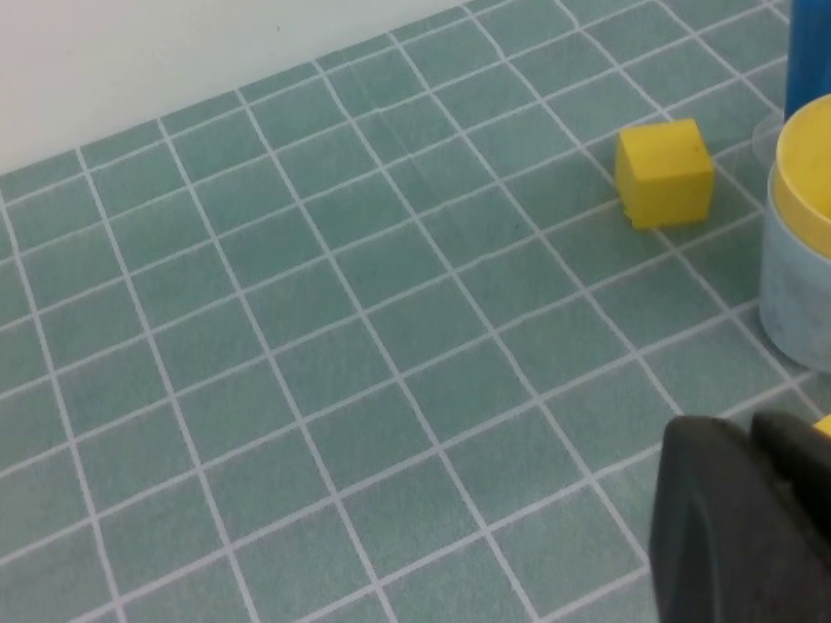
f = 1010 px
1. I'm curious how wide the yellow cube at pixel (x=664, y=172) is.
4.8 cm
